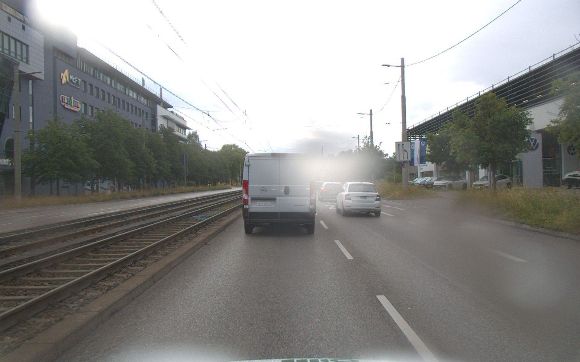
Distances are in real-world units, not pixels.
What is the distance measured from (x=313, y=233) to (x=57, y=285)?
23.0 ft

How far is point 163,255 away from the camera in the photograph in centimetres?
987

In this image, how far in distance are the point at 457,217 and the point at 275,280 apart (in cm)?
1507

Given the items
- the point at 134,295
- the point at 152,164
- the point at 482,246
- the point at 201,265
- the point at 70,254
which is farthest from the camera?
the point at 152,164

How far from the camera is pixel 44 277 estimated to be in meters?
8.09

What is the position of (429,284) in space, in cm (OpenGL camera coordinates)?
(200, -152, -725)

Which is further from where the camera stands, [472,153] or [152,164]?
[152,164]

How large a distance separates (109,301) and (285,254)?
4.78m

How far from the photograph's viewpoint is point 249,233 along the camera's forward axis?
12945 millimetres

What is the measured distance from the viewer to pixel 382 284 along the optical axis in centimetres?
728

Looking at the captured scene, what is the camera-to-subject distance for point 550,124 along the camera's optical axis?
14.7 m

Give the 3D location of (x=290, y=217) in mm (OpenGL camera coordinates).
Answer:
(-113, -983, -12584)

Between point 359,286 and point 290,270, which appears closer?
point 359,286

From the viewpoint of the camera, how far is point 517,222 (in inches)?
670

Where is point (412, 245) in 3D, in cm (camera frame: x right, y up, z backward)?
(276, -151, -1145)

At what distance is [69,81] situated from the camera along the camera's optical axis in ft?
243

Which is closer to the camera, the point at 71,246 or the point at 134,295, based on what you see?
the point at 134,295

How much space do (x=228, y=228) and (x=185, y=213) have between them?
26.2 ft

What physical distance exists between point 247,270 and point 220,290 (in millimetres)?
1287

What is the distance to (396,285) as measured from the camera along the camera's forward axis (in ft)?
23.4

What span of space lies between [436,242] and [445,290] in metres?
5.36

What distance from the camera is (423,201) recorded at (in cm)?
3383

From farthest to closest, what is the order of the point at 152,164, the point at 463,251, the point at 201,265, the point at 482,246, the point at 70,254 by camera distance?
the point at 152,164, the point at 482,246, the point at 463,251, the point at 70,254, the point at 201,265
